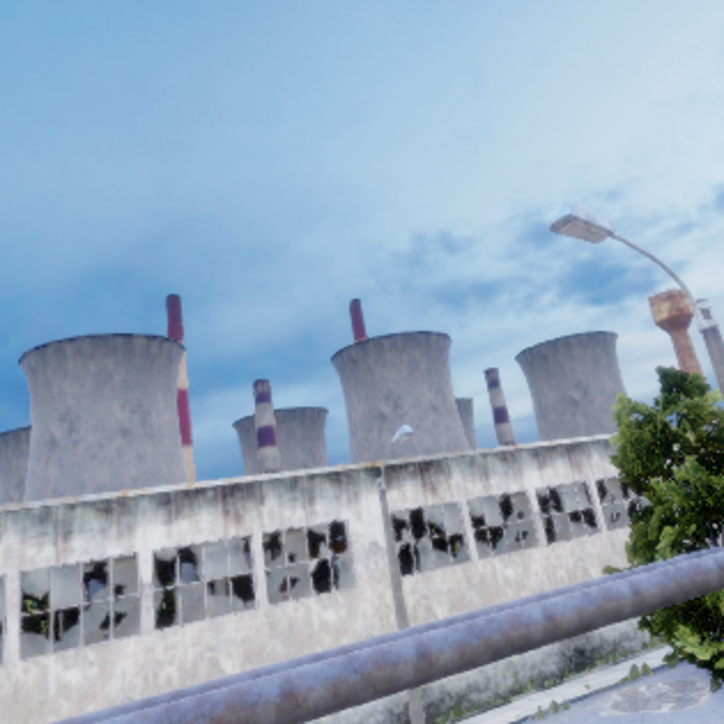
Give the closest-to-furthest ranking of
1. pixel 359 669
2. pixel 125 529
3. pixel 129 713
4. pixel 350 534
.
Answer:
1. pixel 129 713
2. pixel 359 669
3. pixel 125 529
4. pixel 350 534

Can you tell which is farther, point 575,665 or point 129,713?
point 575,665

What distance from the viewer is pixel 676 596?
12.5 m

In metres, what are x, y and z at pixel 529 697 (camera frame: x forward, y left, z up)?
(31.98, -7.01, -13.42)

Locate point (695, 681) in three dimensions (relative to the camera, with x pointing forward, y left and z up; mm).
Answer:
(28893, -12627, -11794)

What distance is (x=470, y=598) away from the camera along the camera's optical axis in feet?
109

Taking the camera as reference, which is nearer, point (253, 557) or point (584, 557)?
point (253, 557)

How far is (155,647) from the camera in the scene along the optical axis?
2719 centimetres

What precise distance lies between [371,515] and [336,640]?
15.7ft

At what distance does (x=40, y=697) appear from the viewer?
2537 cm

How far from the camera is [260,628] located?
94.9ft

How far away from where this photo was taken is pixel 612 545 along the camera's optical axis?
3776 centimetres

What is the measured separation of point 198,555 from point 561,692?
23.4 m

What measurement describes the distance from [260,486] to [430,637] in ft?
67.3

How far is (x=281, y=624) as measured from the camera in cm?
2930

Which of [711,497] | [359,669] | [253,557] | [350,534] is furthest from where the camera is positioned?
[350,534]

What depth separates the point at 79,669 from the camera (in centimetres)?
2601

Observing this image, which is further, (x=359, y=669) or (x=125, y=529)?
(x=125, y=529)

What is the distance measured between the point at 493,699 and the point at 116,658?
15254mm

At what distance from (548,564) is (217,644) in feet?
51.5

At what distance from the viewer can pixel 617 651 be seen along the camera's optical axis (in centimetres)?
3604

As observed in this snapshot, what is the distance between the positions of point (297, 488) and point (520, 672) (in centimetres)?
1261

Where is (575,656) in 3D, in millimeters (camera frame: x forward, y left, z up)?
(34894, -9791, -13002)
